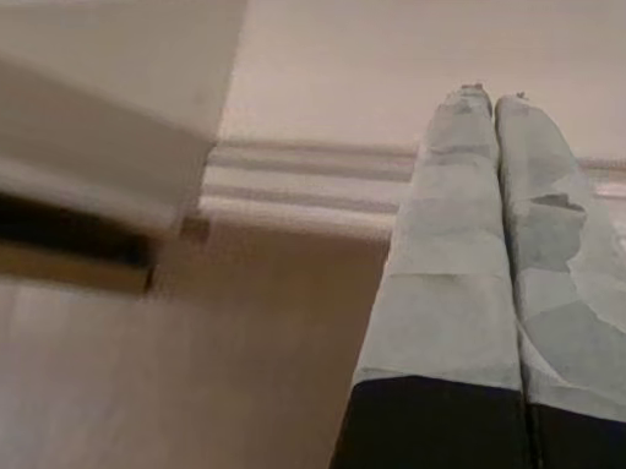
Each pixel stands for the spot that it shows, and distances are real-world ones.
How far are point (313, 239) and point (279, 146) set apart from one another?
14.0 centimetres

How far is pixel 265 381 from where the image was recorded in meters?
1.134

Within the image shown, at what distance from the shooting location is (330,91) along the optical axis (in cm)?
106.9

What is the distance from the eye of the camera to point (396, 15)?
102.8 centimetres

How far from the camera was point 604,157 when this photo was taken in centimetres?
84.8

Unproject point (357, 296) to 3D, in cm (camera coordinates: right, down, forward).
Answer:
(6.3, 8.3, 107.7)

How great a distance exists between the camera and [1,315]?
1447 mm

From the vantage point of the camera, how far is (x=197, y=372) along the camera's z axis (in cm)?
119.8

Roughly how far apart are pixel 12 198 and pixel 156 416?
37.8cm

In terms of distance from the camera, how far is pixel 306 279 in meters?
1.127

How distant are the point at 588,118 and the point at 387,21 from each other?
0.316 m

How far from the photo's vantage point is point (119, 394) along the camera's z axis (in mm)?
1271

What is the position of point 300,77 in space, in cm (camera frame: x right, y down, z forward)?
(-1.5, -22.1, 110.2)

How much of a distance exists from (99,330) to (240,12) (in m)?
0.552

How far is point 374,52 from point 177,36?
263mm

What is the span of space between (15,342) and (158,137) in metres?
0.544

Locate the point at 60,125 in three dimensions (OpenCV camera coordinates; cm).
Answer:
(-29.0, -12.9, 95.0)

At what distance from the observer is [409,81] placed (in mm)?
1004
